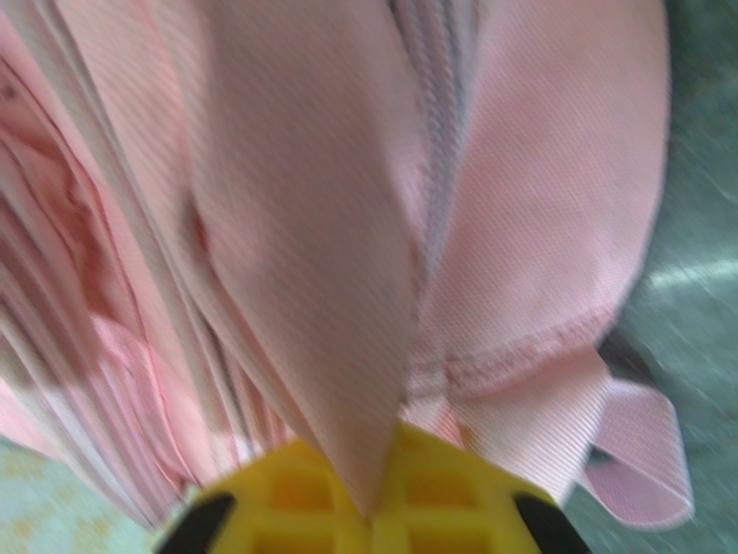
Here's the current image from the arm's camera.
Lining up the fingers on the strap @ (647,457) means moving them 8.4 centimeters right and 3.9 centimeters down.
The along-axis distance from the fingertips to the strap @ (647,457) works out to 3.1 centimeters.
